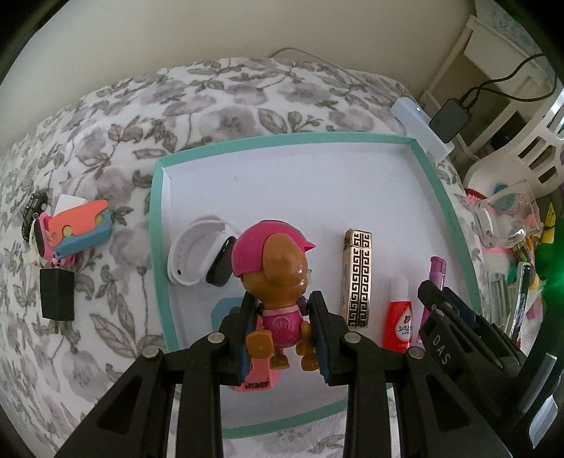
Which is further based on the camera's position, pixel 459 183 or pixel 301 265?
pixel 459 183

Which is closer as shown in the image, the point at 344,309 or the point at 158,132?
the point at 344,309

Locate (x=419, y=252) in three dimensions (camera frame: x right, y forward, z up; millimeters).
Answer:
(145, 193, -11)

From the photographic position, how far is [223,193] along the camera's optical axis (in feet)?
0.610

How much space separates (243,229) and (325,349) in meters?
0.125

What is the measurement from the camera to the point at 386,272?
0.182 metres

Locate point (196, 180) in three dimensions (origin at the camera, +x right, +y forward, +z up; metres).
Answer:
(-0.079, 0.187, 0.058)

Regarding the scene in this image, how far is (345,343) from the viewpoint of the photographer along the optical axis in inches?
2.92

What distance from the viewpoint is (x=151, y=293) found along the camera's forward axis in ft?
0.510

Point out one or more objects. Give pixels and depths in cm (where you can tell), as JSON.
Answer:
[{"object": "bedspread", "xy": [106, 141]}, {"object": "tray", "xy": [157, 218], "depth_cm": 15.2}, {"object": "white watch", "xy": [197, 254], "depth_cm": 16.8}]

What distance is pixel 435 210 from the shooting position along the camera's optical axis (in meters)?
0.210

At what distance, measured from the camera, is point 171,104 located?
0.726 feet

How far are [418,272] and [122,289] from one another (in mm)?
283

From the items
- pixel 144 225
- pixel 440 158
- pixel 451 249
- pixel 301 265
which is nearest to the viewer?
pixel 301 265

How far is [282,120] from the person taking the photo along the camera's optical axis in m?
0.223

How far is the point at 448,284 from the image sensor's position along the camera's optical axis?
18.7 cm

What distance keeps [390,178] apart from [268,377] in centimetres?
23.2

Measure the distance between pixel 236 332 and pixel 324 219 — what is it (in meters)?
0.134
